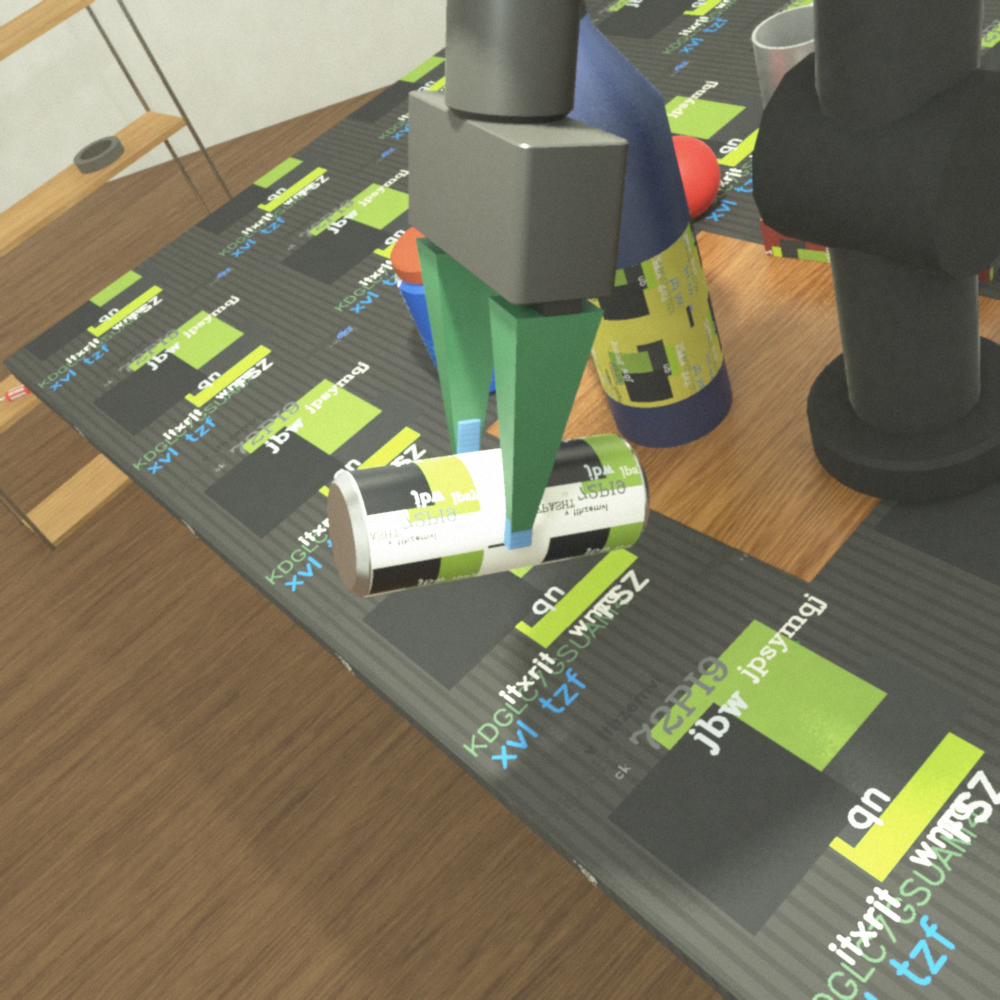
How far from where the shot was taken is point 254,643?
81.16 inches

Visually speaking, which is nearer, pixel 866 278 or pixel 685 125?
pixel 866 278

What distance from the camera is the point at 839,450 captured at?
67.8 cm

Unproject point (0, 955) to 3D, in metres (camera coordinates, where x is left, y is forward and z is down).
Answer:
(0.804, 1.757, 0.733)

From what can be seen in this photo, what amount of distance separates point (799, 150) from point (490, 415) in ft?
1.188

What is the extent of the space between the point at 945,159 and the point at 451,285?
245mm

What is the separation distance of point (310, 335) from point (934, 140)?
65.3 centimetres

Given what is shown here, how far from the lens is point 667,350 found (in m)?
0.716

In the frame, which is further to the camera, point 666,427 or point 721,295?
point 721,295

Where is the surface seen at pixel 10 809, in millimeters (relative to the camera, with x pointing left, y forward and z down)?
(884, 1971, 559)

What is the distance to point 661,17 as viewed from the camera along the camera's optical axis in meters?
1.275

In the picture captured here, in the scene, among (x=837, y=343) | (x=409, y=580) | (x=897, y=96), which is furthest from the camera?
(x=837, y=343)

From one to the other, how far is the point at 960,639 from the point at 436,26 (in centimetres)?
343.0

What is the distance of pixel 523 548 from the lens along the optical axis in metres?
0.461

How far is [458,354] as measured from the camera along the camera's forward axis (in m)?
0.468

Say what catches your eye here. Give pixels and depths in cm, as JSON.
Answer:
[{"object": "can", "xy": [467, 515], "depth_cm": 44.6}]

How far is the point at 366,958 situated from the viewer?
155.0 cm

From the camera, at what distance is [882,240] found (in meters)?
0.555
